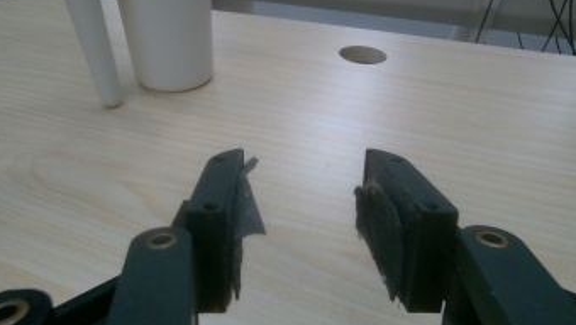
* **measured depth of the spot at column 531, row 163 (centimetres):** 25.2
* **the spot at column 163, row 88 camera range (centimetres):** 30.5
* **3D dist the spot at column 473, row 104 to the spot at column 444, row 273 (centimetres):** 27.7
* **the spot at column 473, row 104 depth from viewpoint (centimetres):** 31.4
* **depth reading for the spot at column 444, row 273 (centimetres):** 7.6
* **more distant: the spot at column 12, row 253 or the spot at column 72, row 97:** spot at column 72, row 97
